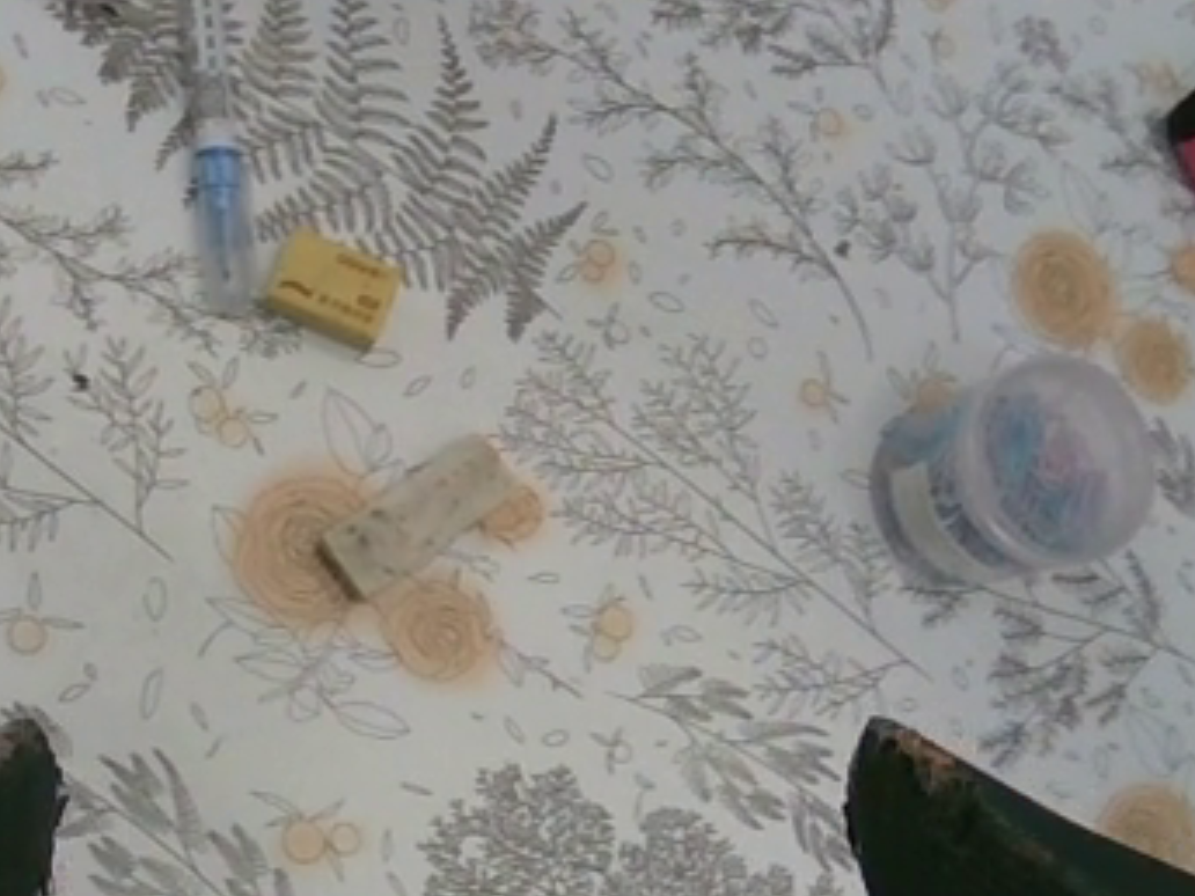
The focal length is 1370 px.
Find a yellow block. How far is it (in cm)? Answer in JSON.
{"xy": [335, 289], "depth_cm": 36.8}
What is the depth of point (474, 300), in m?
0.392
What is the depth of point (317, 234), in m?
0.368
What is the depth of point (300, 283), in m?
0.366
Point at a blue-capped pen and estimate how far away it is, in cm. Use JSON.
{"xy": [220, 161], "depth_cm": 36.6}
